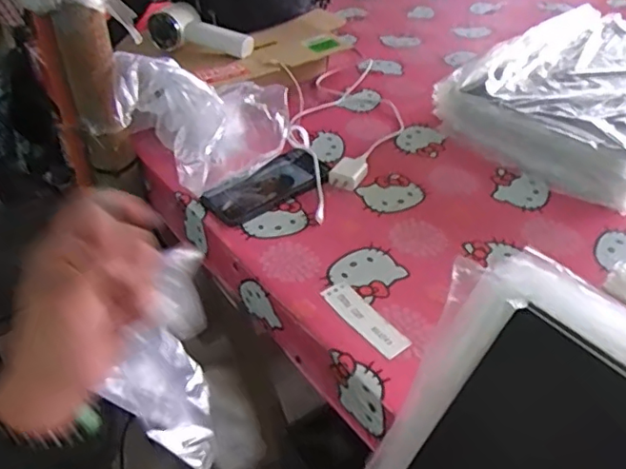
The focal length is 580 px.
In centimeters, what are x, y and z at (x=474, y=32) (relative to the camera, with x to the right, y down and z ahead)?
(31.7, -39.8, 114.2)

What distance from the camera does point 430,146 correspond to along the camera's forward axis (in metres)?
0.820

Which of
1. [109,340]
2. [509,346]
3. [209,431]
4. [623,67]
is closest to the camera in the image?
[109,340]

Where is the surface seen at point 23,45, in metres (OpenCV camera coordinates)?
(-0.576, -0.377, 1.156)

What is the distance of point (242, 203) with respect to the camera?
725 millimetres

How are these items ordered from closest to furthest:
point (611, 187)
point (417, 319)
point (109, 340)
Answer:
point (109, 340), point (417, 319), point (611, 187)

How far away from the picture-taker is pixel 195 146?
76.7 centimetres

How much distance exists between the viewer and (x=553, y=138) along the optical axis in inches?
28.06

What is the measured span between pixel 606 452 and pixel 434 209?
1.213ft

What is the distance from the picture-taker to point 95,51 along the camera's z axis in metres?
0.684

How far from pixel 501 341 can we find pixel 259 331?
0.992m

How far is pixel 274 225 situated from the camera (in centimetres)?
68.6

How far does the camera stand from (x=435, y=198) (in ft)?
2.368

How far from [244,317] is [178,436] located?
0.823 m

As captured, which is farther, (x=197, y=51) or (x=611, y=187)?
(x=197, y=51)

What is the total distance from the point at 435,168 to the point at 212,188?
0.299 metres

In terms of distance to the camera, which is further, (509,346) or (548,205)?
(548,205)

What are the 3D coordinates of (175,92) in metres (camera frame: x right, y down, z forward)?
(-0.181, -0.187, 0.765)

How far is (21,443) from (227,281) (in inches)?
16.27

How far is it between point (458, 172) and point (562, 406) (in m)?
0.431

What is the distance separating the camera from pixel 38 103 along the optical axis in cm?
111.7

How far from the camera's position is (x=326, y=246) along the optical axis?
0.655 meters

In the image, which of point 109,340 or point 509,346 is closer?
point 109,340
